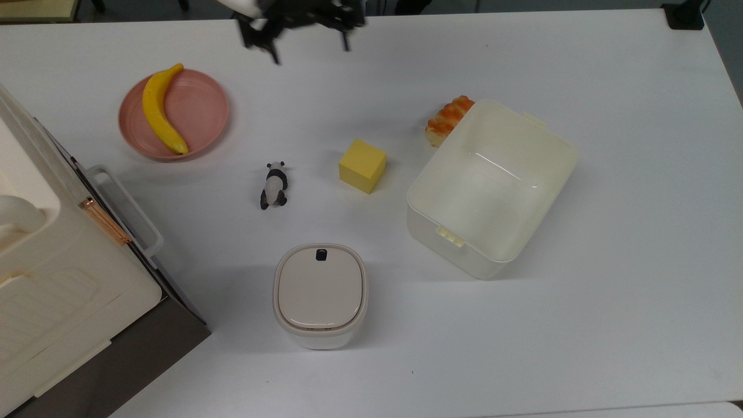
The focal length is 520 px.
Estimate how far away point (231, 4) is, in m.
0.48
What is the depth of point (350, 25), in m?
0.63
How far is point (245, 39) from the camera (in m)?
0.62
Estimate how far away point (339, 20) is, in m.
0.62
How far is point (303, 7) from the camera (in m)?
0.55
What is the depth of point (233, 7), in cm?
48.5
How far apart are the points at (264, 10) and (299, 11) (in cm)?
5.2
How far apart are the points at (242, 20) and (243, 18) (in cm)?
0.4
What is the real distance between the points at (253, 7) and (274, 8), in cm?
7.0
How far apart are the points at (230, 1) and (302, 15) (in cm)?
13.5
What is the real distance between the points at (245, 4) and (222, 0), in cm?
2.5
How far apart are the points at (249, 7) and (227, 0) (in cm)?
2.1
